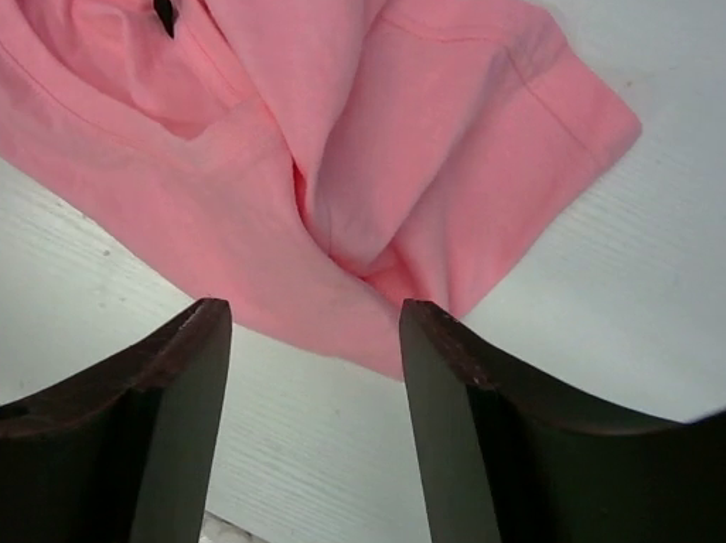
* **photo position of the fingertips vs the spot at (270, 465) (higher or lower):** higher
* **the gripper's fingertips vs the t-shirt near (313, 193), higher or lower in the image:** lower
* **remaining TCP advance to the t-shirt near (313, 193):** 5 cm
